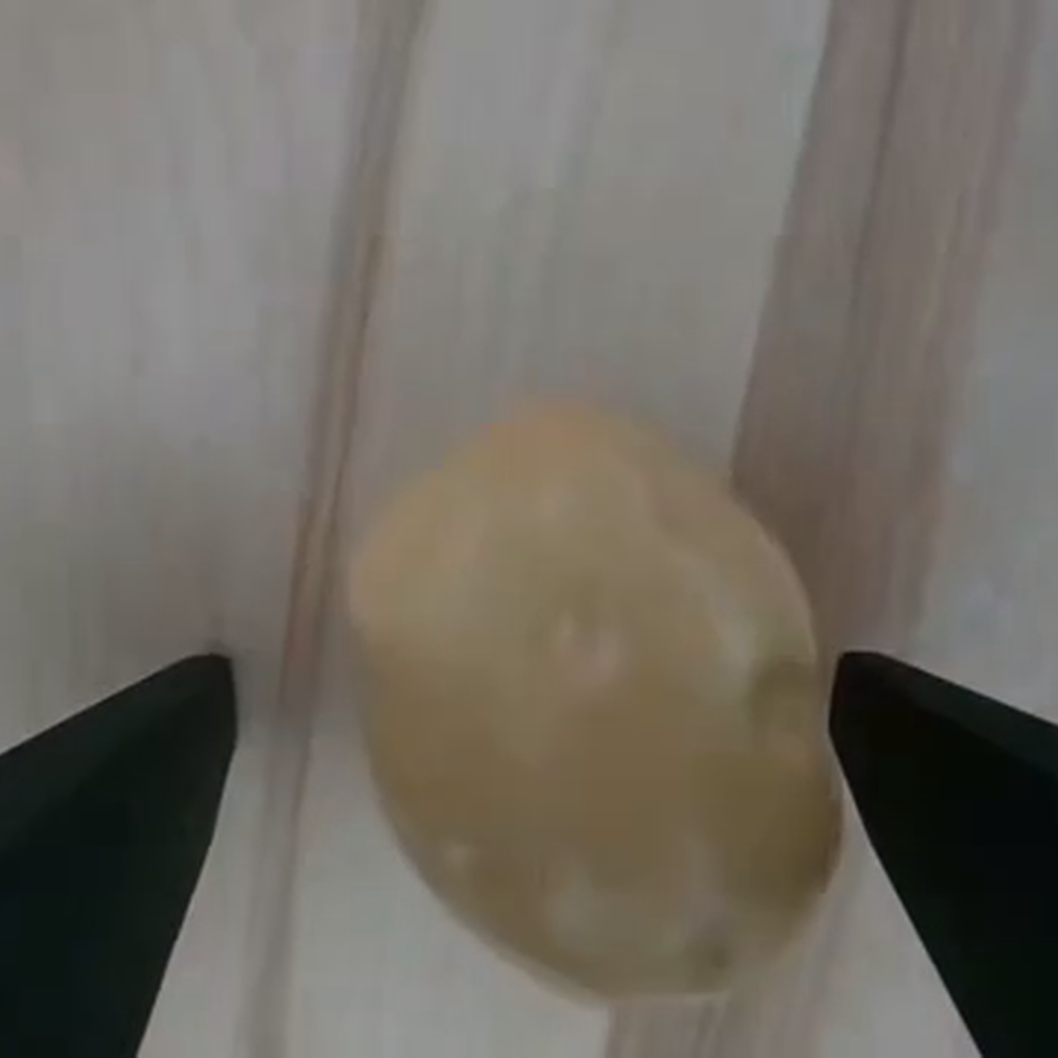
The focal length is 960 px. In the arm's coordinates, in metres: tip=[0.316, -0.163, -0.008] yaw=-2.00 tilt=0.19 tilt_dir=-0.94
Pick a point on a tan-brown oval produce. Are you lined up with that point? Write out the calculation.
Tan-brown oval produce: at (592, 692)
Where the gripper would land: (539, 703)
Offset right in the picture ≈ 0.002 m
Offset up in the picture ≈ 0.008 m
Picture right, in the arm's axes = (cos(yaw), sin(yaw)) = (cos(-2.00), sin(-2.00)) = (-0.416, -0.909)
Picture up, in the arm's axes = (-sin(yaw), cos(yaw)) = (0.909, -0.416)
Move = offset right * picture right + offset up * picture up = 0.002 * (-0.416, -0.909) + 0.008 * (0.909, -0.416) = (0.006, -0.005) m
New position = tip + move = (0.316, -0.163) + (0.006, -0.005) = (0.322, -0.168) m
Length of the move = sqrt(0.006^2 + (-0.005)^2) = 0.008 m
Lined up (within 0.02 m)? 0.008 < 0.02, so yes
